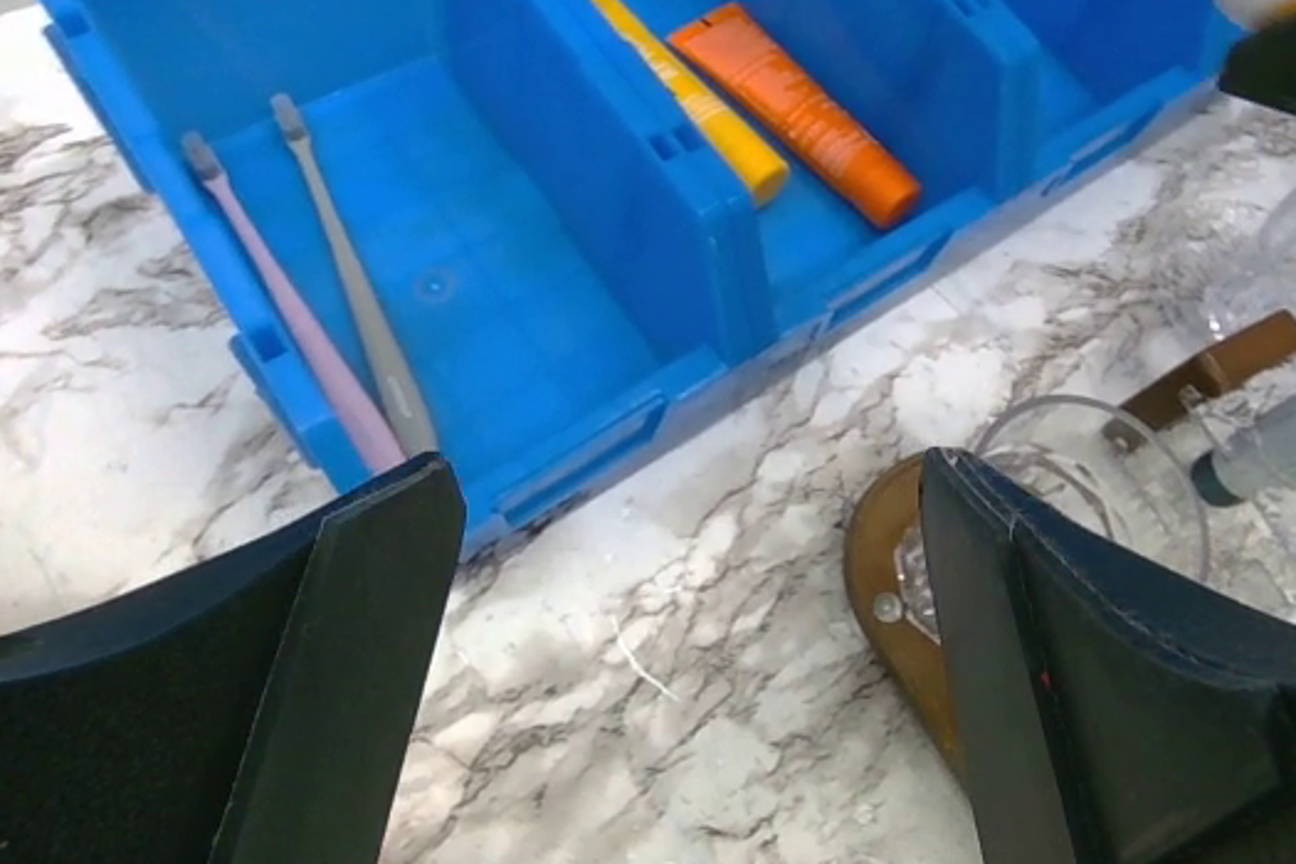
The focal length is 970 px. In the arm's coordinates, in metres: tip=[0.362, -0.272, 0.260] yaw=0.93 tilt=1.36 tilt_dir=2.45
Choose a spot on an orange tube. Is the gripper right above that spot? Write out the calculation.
Orange tube: pixel (739, 55)
Where the gripper would land: (583, 697)
Offset right in the picture ≈ 0.058 m
Offset up in the picture ≈ 0.303 m
Picture right, in the arm's axes = (cos(yaw), sin(yaw)) = (cos(0.93), sin(0.93)) = (0.598, 0.802)
Picture up, in the arm's axes = (-sin(yaw), cos(yaw)) = (-0.802, 0.598)
Move = offset right × picture right + offset up × picture up = 0.058 × (0.598, 0.802) + 0.303 × (-0.802, 0.598) = (-0.208, 0.228) m
New position = tip + move = (0.362, -0.272) + (-0.208, 0.228) = (0.154, -0.044) m
Distance to move = √((-0.208)² + 0.228²) = 0.309 m
Lined up (within 0.02 m)? 0.309 ≥ 0.02, so no
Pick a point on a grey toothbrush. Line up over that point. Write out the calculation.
Grey toothbrush: pixel (393, 376)
Where the gripper would land: (583, 697)
Offset right in the picture ≈ -0.082 m
Offset up in the picture ≈ 0.117 m
Picture right, in the arm's axes = (cos(yaw), sin(yaw)) = (cos(0.93), sin(0.93)) = (0.598, 0.802)
Picture up, in the arm's axes = (-sin(yaw), cos(yaw)) = (-0.802, 0.598)
Move = offset right × picture right + offset up × picture up = -0.082 × (0.598, 0.802) + 0.117 × (-0.802, 0.598) = (-0.143, 0.004) m
New position = tip + move = (0.362, -0.272) + (-0.143, 0.004) = (0.219, -0.268) m
Distance to move = √((-0.143)² + 0.004²) = 0.143 m
Lined up before the move (within 0.02 m)? 0.143 ≥ 0.02, so no
